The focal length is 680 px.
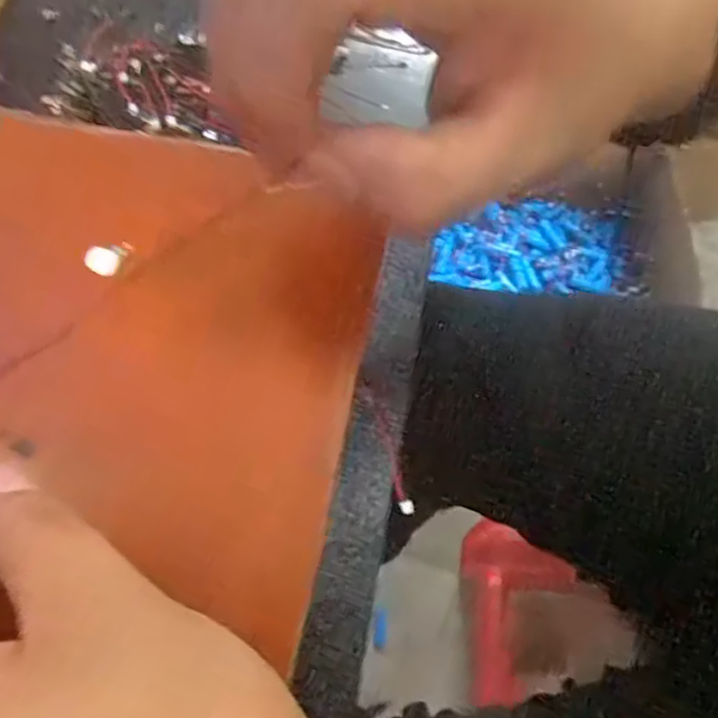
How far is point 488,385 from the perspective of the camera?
1.620 feet

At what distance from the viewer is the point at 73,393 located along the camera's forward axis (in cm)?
20.0

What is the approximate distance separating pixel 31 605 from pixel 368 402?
0.20 m

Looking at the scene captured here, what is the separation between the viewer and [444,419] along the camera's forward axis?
0.50 m

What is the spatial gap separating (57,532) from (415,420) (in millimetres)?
371

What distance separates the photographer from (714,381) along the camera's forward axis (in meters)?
0.45

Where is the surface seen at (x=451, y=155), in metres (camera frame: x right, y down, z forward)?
(0.020, -0.043, 0.145)

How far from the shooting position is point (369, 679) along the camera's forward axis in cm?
89.0

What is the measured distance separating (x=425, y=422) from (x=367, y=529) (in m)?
0.21

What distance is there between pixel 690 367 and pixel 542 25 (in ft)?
1.21

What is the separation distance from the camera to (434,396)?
501 mm

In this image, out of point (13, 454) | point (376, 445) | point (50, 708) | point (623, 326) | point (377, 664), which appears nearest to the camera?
point (50, 708)

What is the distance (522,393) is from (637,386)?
0.249 feet

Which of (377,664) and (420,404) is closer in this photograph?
(420,404)

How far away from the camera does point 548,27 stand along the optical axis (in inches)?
5.58

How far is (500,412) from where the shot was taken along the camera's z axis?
0.49 metres

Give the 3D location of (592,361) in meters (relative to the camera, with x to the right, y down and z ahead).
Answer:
(0.161, 0.002, 0.475)

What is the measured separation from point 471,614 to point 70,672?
2.959 ft

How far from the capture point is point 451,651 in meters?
0.92

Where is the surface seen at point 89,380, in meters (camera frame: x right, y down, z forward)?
(-0.080, 0.007, 0.202)

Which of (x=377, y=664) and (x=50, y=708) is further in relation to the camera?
(x=377, y=664)

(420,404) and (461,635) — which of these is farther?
(461,635)

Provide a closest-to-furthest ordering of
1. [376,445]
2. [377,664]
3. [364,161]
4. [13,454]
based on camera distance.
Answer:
[364,161] < [13,454] < [376,445] < [377,664]
